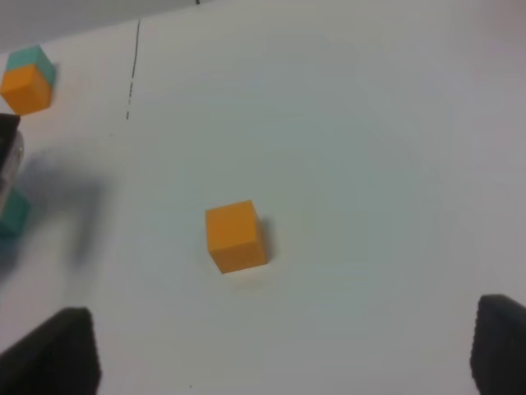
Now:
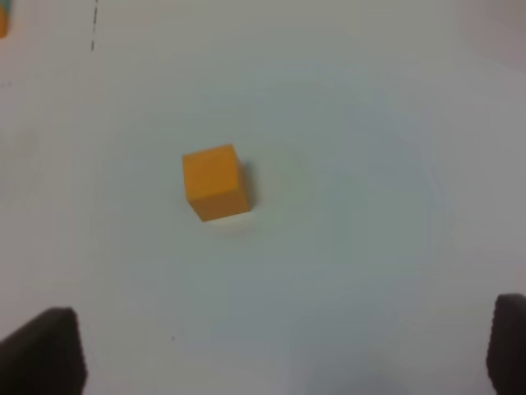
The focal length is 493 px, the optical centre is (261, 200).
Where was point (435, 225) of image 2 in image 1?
[436, 280]
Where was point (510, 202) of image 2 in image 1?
[506, 260]
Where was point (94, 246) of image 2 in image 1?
[115, 299]
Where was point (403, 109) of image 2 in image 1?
[404, 175]
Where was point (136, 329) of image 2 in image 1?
[150, 378]
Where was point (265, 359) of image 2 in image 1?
out of view
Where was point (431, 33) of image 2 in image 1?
[427, 110]
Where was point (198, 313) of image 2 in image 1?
[210, 363]
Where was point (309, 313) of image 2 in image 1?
[317, 363]
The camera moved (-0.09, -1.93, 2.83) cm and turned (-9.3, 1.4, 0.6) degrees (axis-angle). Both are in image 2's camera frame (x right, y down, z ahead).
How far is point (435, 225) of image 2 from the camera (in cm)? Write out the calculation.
Same point in image 1: (436, 280)
Lens distortion: small
Corrected for the turn = (436, 280) rotated by (9.3, -1.4, -0.6) degrees = (421, 197)
Parallax in y = 197 − 225 = -28 px
Pixels from centre = 197 − 200 = -3 px
Depth = (focal length × move down − pixels from centre × move ahead) / parallax = (493 × (-1.93) − (-3) × 2.83) / (-28) = (-951.49 − (-8.49)) / (-28) = -943 / (-28) = 33.7 cm
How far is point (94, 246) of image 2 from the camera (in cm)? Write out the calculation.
Same point in image 1: (115, 299)
Lens distortion: small
Corrected for the turn = (115, 299) rotated by (9.3, -1.4, -0.6) degrees = (105, 220)
Parallax in y = 220 − 246 = -26 px
Pixels from centre = 220 − 200 = 20 px
Depth = (focal length × move down − pixels from centre × move ahead) / parallax = (493 × (-1.93) − 20 × 2.83) / (-26) = (-951.49 − 56.6) / (-26) = -1008.09 / (-26) = 38.8 cm
